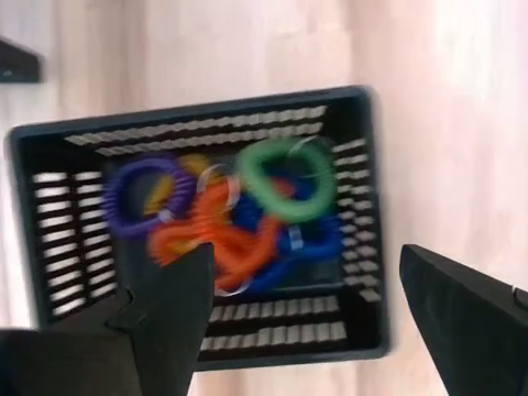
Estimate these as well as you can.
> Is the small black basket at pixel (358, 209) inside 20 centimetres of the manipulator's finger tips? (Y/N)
Y.
